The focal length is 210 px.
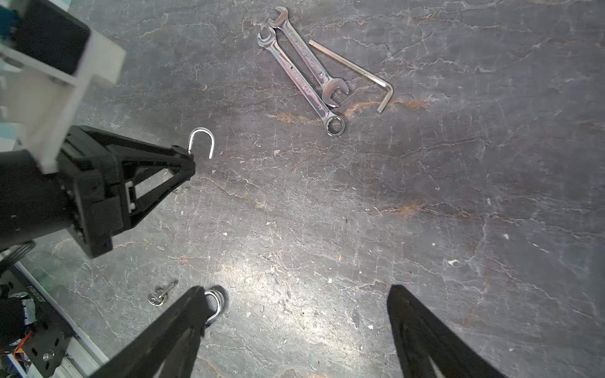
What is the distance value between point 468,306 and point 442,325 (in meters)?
0.164

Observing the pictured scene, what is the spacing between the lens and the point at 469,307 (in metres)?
0.184

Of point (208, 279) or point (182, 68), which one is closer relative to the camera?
point (208, 279)

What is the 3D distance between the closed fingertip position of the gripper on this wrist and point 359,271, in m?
0.138

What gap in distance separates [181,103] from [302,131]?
186 millimetres

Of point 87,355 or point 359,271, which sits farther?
point 87,355

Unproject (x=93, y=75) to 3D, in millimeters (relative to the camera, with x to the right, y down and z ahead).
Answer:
(-133, -64, 137)

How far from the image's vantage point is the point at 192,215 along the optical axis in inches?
10.87

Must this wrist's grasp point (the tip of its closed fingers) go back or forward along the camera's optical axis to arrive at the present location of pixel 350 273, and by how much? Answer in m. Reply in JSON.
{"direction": "forward", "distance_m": 0.120}

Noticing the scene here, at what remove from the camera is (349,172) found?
226 mm

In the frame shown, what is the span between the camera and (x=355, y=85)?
234 mm

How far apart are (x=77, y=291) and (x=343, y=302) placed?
39.6 centimetres

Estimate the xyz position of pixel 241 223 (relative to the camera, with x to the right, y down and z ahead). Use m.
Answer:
(-0.067, 0.048, 0.254)

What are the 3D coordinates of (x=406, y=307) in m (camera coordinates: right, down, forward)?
(0.042, 0.046, 0.081)

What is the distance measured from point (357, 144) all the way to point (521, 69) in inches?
6.14

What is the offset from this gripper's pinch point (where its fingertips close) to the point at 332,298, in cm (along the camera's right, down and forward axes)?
(3.7, 6.2, 12.2)

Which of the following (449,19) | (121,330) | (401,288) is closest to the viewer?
(401,288)

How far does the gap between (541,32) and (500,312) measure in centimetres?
23.5

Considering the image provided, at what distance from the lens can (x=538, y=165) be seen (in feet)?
0.596

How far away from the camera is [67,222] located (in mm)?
151

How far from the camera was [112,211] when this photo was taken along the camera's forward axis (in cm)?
15.4

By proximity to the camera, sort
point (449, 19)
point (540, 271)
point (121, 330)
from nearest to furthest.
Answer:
point (540, 271) → point (449, 19) → point (121, 330)

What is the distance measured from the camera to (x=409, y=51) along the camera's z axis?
0.728 feet

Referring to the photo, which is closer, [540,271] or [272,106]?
[540,271]

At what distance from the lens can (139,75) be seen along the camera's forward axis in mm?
333

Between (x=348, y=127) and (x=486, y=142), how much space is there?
125 millimetres

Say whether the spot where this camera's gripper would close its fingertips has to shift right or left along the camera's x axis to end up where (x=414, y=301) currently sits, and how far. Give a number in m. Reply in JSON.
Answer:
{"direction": "right", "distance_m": 0.045}
